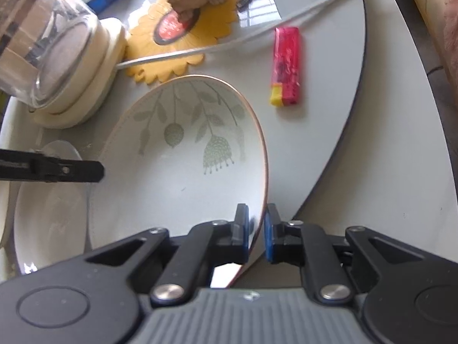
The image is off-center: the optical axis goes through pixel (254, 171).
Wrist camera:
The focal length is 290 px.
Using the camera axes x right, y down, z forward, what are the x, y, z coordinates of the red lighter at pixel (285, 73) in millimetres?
(27, -56, 231)
